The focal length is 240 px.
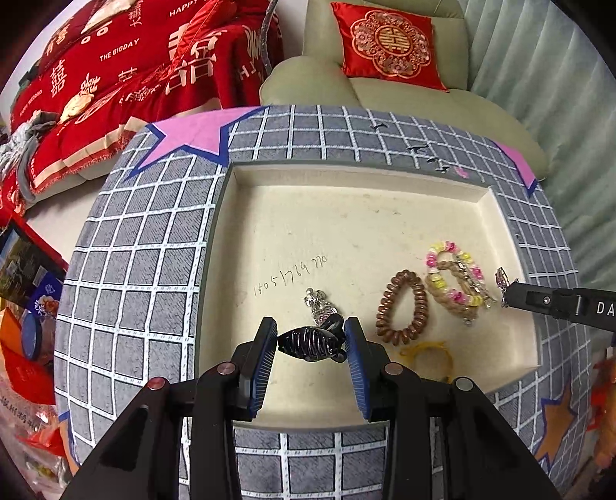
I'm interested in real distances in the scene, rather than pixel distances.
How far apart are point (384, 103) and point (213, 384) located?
0.719 metres

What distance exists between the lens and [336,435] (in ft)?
0.466

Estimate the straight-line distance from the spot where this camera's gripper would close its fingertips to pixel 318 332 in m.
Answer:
0.015

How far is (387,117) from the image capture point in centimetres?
31.0

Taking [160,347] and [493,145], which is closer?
[160,347]

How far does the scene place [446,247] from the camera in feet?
0.652

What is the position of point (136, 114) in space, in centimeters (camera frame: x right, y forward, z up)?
(-62.3, 55.0, 53.1)

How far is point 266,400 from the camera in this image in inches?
5.89

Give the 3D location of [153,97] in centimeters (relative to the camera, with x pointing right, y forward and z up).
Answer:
(-53.9, 52.9, 57.1)

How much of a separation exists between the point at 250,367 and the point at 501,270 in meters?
0.196

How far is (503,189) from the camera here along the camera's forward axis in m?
0.268

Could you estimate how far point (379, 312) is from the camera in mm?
177

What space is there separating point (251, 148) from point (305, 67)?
0.488 metres

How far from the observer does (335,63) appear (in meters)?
0.620

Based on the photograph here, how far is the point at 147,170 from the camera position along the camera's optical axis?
0.796 ft

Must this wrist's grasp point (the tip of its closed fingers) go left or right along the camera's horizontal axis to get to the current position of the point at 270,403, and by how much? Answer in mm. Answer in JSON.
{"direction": "left", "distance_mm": 29}

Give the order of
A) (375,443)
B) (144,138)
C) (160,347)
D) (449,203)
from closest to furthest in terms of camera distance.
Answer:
(375,443), (160,347), (449,203), (144,138)

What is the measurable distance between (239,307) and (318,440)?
0.394ft

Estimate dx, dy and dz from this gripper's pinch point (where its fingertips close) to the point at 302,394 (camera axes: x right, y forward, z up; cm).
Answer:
(-0.6, 2.3, -6.0)

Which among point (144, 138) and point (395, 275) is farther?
point (144, 138)

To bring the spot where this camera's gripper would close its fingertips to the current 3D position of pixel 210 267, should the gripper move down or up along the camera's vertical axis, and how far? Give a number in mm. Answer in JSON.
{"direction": "up", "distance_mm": 32}

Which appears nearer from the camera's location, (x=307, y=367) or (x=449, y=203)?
(x=307, y=367)

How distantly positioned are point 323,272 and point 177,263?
0.432 feet

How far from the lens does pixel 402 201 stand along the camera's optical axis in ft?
0.757

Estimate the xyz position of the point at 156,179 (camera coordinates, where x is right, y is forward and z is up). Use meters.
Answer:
(-0.190, 0.235, 0.104)

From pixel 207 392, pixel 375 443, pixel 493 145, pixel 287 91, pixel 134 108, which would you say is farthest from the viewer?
pixel 134 108

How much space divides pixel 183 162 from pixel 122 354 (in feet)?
0.754
